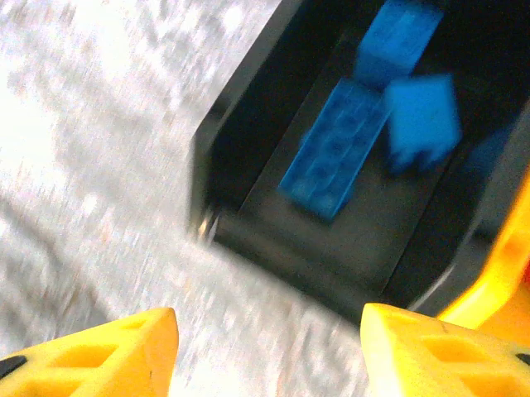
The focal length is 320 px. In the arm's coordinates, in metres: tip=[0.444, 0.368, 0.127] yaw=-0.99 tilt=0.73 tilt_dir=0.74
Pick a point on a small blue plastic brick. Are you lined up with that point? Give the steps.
Small blue plastic brick: pixel (319, 178)
Going straight down, the gripper lands at: (293, 305)
Offset right in the picture ≈ 0.018 m
Offset up in the picture ≈ 0.064 m
Picture right, in the arm's axes = (cos(yaw), sin(yaw)) = (cos(-0.99), sin(-0.99)) = (0.549, -0.836)
Picture up, in the arm's axes = (-sin(yaw), cos(yaw)) = (0.836, 0.549)
Move = offset right × picture right + offset up × picture up = 0.018 × (0.549, -0.836) + 0.064 × (0.836, 0.549) = (0.063, 0.020) m
Goal = tip + move = (0.444, 0.368) + (0.063, 0.020) = (0.507, 0.388) m
Distance to move = √(0.063² + 0.020²) = 0.066 m
Lined up (within 0.02 m)? 0.066 ≥ 0.02, so no
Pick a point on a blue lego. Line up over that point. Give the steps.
Blue lego: pixel (424, 126)
Going straight down, the gripper lands at: (293, 305)
Offset right in the picture ≈ 0.076 m
Offset up in the picture ≈ 0.092 m
Picture right, in the arm's axes = (cos(yaw), sin(yaw)) = (cos(-0.99), sin(-0.99)) = (0.549, -0.836)
Picture up, in the arm's axes = (-sin(yaw), cos(yaw)) = (0.836, 0.549)
Move = offset right × picture right + offset up × picture up = 0.076 × (0.549, -0.836) + 0.092 × (0.836, 0.549) = (0.119, -0.013) m
Goal = tip + move = (0.444, 0.368) + (0.119, -0.013) = (0.563, 0.355) m
Distance to move = √(0.119² + (-0.013)²) = 0.120 m
Already lined up (within 0.02 m)? 0.120 ≥ 0.02, so no
